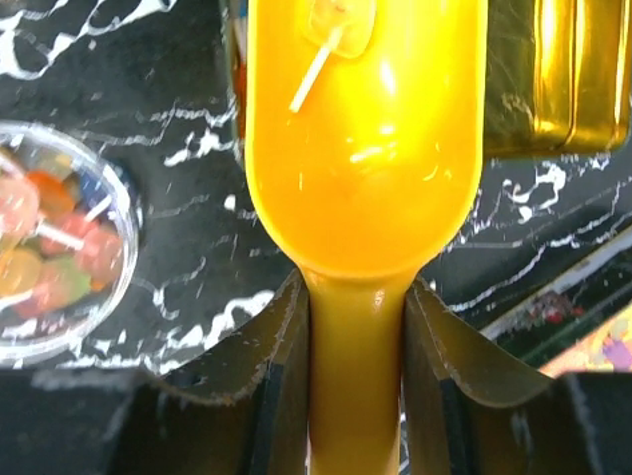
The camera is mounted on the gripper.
Query: How far apart, point to point, are the surface at 128,240 and the surface at 135,274?
Result: 2.9 centimetres.
Query: How far apart, point to point, are the surface at 92,4 and the surface at 8,146?
Result: 7.1 centimetres.
Query: How far apart, point to point, are the surface at 396,236 and the surface at 581,147?
Result: 16.4 centimetres.
Query: i need the depth for the surface at 396,236
Result: 11.8 centimetres.
